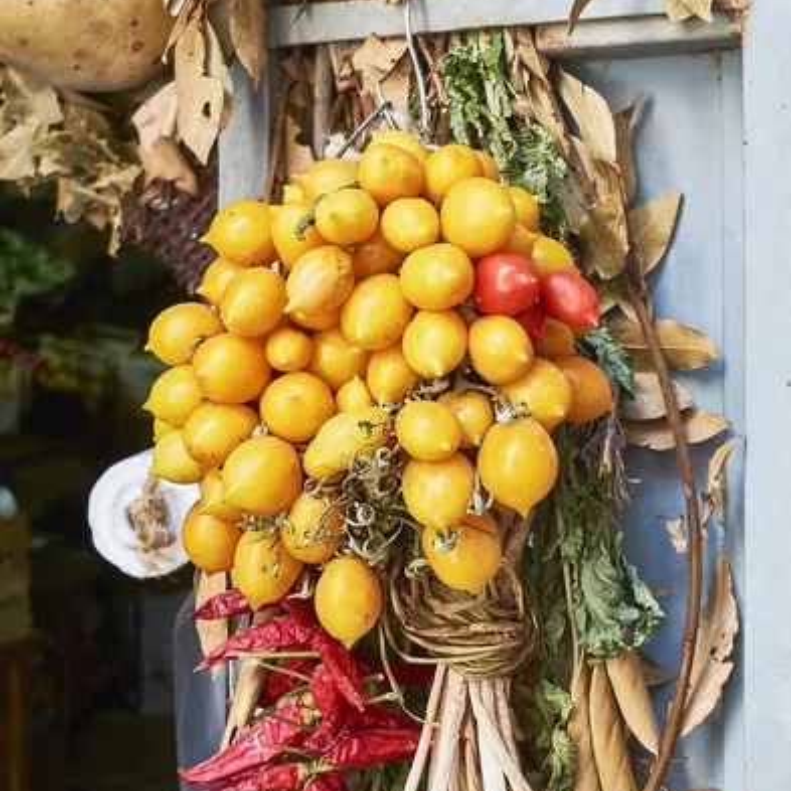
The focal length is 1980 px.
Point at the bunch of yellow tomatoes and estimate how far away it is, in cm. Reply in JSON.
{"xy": [371, 369], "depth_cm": 103.9}
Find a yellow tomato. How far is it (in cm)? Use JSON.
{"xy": [518, 463], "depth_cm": 100.3}
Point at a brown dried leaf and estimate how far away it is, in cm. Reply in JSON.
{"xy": [713, 649], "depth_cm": 114.3}
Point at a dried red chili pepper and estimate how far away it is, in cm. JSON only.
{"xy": [248, 787], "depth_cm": 113.7}
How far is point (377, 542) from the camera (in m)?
1.06
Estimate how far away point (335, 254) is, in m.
1.02
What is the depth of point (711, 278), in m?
1.16
